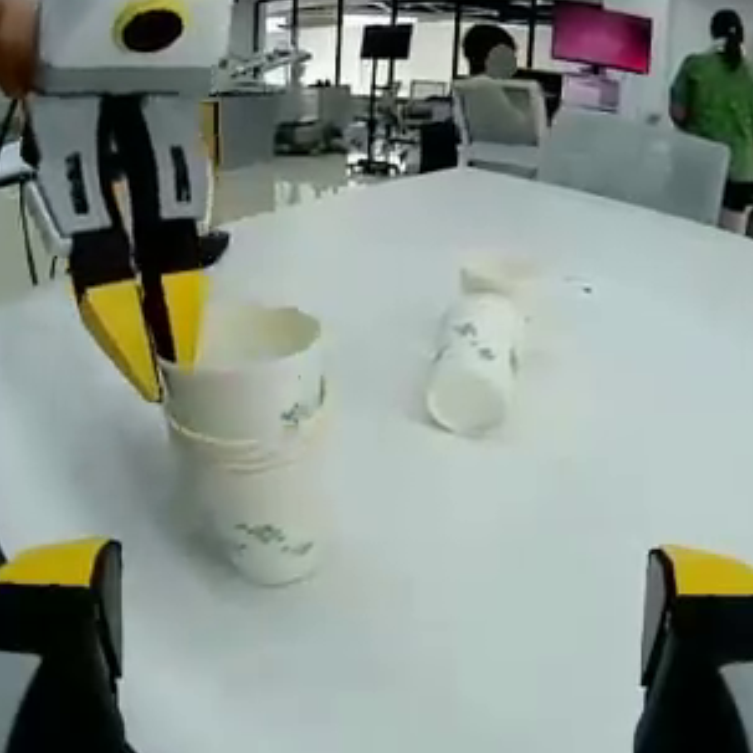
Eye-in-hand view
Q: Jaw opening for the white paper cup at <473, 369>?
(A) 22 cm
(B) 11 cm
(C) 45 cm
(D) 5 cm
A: (D)
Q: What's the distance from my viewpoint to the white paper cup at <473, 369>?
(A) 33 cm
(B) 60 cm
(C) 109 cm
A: (A)
